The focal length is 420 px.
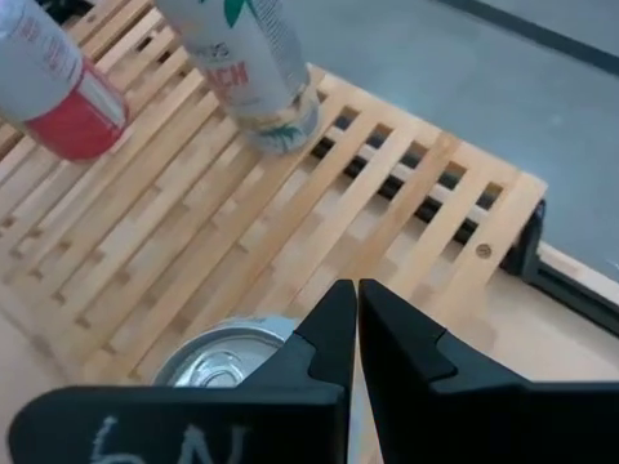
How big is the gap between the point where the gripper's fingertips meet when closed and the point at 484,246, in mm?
152

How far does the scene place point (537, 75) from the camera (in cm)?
138.0

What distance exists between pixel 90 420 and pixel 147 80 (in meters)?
0.336

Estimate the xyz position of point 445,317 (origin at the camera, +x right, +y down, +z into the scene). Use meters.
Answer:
(0.074, 0.046, 0.226)

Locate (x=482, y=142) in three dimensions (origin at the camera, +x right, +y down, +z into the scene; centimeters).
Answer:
(55.9, -28.9, 132.7)

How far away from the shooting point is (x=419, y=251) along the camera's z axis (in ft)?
0.785

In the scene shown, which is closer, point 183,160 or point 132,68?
point 183,160

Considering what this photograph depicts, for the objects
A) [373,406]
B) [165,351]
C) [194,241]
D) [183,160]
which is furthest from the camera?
[183,160]

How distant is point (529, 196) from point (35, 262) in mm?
322

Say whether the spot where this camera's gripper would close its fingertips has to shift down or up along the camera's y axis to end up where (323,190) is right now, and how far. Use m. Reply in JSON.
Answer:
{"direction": "up", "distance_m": 0.044}

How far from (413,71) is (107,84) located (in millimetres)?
1375

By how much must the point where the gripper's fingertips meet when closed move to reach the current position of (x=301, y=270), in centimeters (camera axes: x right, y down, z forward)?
(-1.9, 0.5, 14.1)

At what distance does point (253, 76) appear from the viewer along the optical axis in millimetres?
209

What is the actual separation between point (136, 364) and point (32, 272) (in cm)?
10.7

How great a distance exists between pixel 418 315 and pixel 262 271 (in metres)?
0.181

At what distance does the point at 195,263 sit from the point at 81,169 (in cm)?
12.2

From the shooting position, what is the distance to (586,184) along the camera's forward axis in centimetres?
121.7

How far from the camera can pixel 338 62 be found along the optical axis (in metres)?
1.551

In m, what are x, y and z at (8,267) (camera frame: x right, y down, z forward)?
(-0.208, 0.025, 0.294)

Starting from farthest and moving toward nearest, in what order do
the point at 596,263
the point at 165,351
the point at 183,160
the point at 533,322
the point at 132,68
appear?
the point at 596,263, the point at 533,322, the point at 132,68, the point at 183,160, the point at 165,351

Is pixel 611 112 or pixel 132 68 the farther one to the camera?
pixel 611 112

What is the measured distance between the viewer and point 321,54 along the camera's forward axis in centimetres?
157.9

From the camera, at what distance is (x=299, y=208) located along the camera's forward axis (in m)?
0.265

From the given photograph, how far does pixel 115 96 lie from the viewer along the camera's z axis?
0.295 m

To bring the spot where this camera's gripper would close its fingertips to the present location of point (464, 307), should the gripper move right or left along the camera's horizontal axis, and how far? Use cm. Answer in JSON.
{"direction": "right", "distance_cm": 7.1}

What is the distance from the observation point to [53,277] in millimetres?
284

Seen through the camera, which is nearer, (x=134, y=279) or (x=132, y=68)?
(x=134, y=279)
